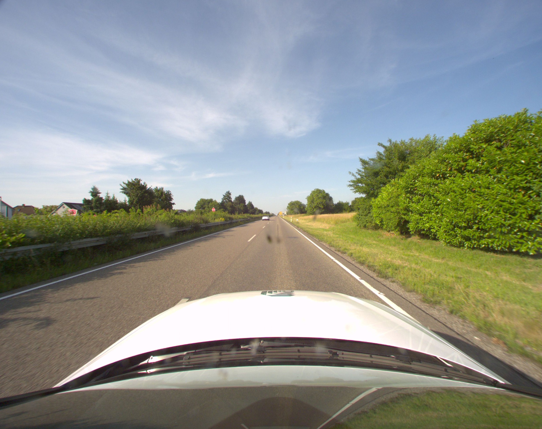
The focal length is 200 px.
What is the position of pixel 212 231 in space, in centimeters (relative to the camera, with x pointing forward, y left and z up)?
(1805, 555, -163)

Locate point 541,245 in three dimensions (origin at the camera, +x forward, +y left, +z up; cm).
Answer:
(568, -747, -88)

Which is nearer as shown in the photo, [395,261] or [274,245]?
[395,261]

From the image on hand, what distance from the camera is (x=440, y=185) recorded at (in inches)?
305

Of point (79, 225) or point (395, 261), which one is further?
point (79, 225)

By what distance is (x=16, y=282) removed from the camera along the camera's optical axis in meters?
4.66

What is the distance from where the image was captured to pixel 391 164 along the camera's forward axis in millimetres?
15747

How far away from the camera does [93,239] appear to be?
720cm

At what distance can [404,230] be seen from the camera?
38.7 feet

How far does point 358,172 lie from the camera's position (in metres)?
17.8

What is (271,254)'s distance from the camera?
7.95 meters

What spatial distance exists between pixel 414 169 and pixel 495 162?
3.75 m

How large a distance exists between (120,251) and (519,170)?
13757 mm

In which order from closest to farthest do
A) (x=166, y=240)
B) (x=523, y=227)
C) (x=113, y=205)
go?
(x=523, y=227)
(x=166, y=240)
(x=113, y=205)

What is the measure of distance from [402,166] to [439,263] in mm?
9976

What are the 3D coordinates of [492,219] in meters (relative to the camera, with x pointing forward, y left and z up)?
(6.06, -6.49, -0.18)

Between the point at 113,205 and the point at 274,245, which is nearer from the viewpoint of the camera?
the point at 274,245

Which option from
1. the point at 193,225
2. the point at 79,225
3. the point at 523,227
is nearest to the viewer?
the point at 523,227

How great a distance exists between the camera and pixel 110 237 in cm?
777

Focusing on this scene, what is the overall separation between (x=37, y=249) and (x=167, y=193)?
45175mm

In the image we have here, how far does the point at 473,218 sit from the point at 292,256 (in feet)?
20.5

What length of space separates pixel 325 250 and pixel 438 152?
22.2ft

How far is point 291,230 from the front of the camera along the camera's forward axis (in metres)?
20.4
